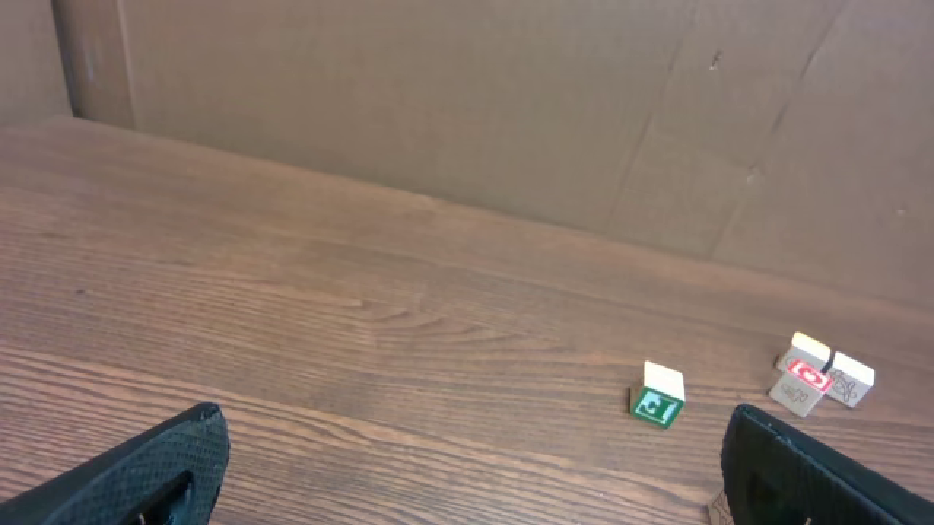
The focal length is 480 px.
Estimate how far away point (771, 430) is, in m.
0.08
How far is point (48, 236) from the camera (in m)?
0.39
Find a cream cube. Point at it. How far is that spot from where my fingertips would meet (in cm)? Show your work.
Where the fingertips would meet: at (463, 431), depth ≈ 9.5 cm
Cream cube: at (851, 374), depth ≈ 40.2 cm
Ahead = object depth - fingertip depth = 40.2 - 9.5 = 30.7 cm
Right of the fingertips ≈ 32.9 cm
Down from the fingertips ≈ 6.1 cm
Distance = sqrt(ahead^2 + right^2 + down^2) = sqrt(30.7^2 + 32.9^2 + 6.1^2) = 45.4 cm
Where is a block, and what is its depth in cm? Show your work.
Position in the image: (657, 398)
Opposite edges: (645, 421), (671, 369)
Apparent span = sqrt((671 - 645)^2 + (421 - 369)^2) = 58 px
Physical span ≈ 4.3 cm
Depth = focal length * physical span / apparent span = 480 * 4.3 / 58 = 35.6 cm
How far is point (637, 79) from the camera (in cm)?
53.6
